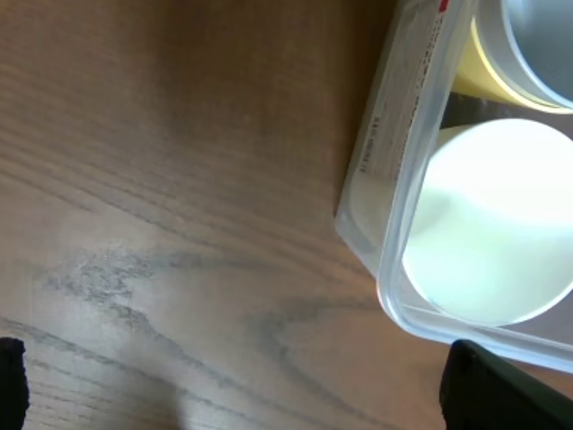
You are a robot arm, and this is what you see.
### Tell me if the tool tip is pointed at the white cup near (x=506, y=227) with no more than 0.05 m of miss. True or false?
False

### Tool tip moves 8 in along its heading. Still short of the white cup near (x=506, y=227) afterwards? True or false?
False

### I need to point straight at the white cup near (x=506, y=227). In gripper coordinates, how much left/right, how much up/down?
0.114 m to the right / 0.027 m down

